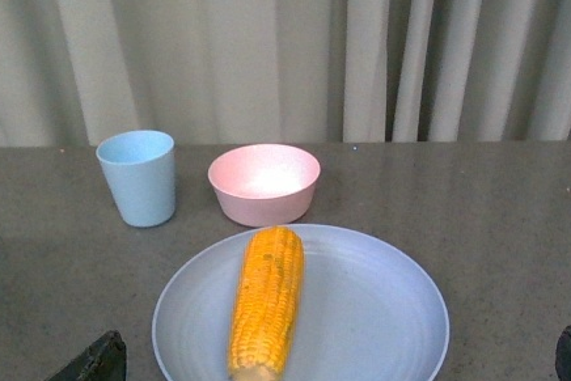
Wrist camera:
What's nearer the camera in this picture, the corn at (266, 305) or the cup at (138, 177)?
The corn is closer to the camera.
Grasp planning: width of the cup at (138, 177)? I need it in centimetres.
Something like 6.6 cm.
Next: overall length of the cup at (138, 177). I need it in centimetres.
Probably 10.6 cm.
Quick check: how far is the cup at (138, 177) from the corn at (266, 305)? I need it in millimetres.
Approximately 212 mm.
